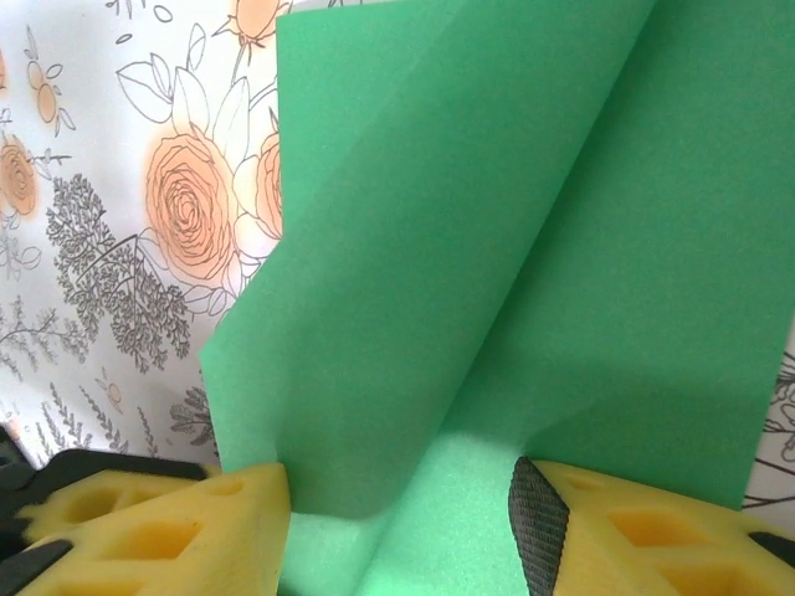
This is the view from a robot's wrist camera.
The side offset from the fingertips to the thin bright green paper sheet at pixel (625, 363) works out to 3 centimeters right.
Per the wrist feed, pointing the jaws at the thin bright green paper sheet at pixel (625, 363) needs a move up.
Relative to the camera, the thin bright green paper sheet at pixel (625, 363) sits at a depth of 7 centimeters.
